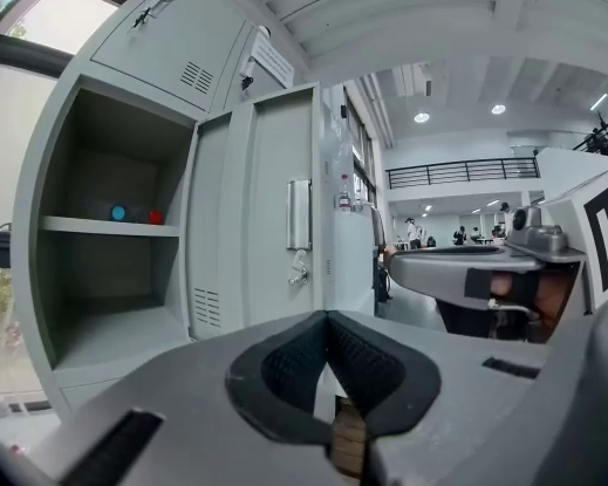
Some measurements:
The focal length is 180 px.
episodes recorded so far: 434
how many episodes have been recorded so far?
434 episodes
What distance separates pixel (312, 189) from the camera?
209mm, roughly.
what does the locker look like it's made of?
it looks like it's made of painted metal.
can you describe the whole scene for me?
a gripper with dark textured pads is in front of a pale grey locker with one door hanging open, showing a couple of small colorful items on a shelf. off to the right there's another gripper-like device with someone's hand by it. behind that is a big bright room with people in the distance and a railing along an upper level.
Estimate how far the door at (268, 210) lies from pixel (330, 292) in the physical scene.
~637mm
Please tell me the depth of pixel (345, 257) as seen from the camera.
Roughly 837mm.
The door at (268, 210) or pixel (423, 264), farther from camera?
The door at (268, 210), I'd say.
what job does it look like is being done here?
it looks like someone is using hand-held grippers to do something at the open locker, maybe moving items in or out or handling the door.
